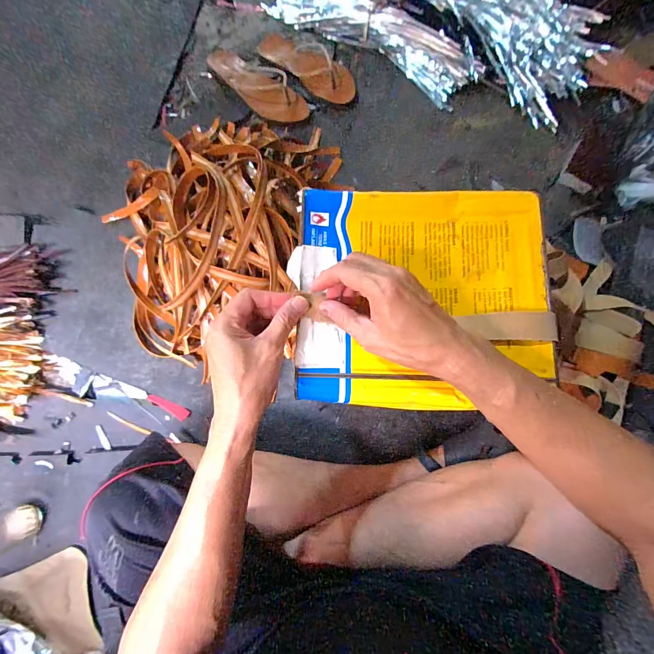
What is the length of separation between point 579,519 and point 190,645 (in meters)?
0.355

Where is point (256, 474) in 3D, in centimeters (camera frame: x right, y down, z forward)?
(-8.9, 18.5, 41.4)

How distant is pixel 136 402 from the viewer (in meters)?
0.573

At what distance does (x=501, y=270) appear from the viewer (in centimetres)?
34.3

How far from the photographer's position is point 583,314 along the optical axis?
545 millimetres

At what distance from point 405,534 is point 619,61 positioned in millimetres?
1053

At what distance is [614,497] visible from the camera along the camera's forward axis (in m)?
0.258

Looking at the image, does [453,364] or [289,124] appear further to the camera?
[289,124]

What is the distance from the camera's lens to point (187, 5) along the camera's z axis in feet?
2.467

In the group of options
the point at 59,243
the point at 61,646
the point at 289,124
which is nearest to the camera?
the point at 61,646

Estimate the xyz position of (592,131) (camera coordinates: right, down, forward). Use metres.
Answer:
(0.518, -0.381, 0.642)

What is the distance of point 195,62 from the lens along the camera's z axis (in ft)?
2.374

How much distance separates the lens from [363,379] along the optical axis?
0.331 metres

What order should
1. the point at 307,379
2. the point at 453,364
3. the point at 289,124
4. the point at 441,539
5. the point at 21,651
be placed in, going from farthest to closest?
the point at 289,124 > the point at 21,651 > the point at 441,539 > the point at 307,379 > the point at 453,364

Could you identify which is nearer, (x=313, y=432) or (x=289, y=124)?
(x=313, y=432)

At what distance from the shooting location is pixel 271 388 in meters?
0.292

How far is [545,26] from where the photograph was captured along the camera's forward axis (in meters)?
0.613

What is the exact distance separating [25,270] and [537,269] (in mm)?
773

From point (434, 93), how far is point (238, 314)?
0.696 meters

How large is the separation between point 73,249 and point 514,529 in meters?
0.804

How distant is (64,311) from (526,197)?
72.9 cm

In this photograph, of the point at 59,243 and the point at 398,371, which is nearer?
the point at 398,371

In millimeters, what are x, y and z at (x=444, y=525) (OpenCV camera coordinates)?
(135, 228, 380)
